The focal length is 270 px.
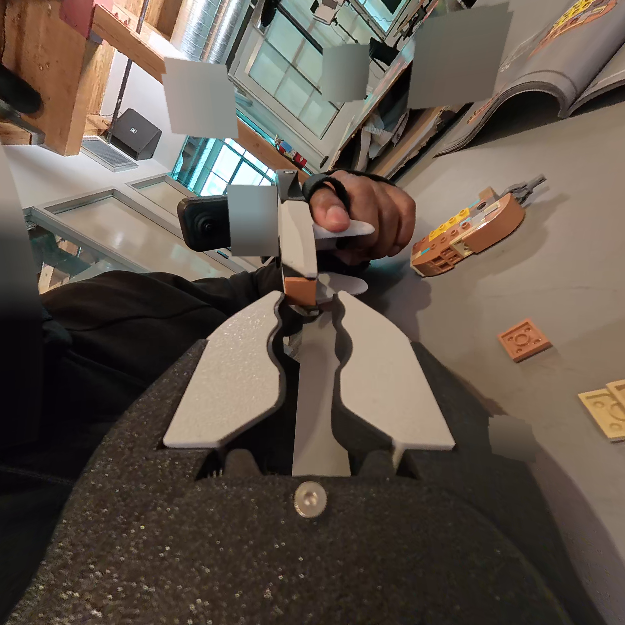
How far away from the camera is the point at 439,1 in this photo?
0.428 meters

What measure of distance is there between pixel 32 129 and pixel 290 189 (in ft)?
13.151

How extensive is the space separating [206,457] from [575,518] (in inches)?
4.65

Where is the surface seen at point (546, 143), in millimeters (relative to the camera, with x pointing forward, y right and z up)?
(187, 161, 116)

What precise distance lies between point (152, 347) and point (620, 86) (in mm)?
405

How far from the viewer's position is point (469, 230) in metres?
0.179

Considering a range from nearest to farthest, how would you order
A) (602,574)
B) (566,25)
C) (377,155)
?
(602,574)
(566,25)
(377,155)

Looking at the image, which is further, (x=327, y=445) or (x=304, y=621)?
(x=327, y=445)

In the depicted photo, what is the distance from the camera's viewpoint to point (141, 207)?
118.06 inches

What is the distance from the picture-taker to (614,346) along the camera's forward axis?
103 millimetres

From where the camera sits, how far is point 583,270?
126 mm

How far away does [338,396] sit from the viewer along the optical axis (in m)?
0.074

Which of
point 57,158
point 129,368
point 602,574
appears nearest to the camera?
point 602,574

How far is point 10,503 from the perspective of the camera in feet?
0.515

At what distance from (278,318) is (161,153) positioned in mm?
5006

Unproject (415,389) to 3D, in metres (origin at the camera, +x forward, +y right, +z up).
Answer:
(0.077, 0.029, -0.022)

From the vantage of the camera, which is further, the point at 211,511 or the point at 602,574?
the point at 602,574

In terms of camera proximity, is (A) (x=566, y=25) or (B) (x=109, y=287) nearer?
(A) (x=566, y=25)

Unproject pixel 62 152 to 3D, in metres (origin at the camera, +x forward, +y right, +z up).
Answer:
(2.762, -2.577, 1.649)

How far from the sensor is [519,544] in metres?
0.048

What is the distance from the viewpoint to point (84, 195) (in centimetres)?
251.4

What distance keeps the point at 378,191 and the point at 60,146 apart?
3995mm
